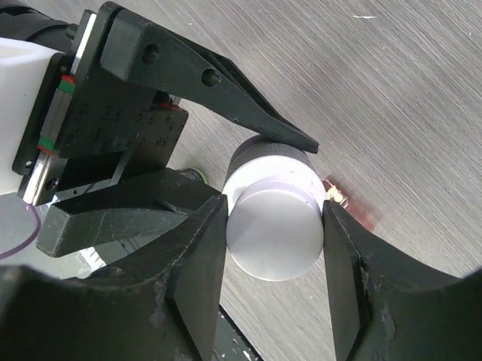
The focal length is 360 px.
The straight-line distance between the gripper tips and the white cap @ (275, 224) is 0.012 metres.
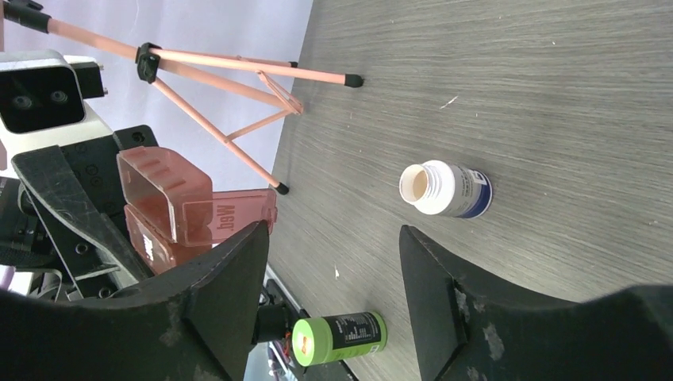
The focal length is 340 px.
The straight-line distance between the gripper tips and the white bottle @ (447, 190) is 0.176 metres.
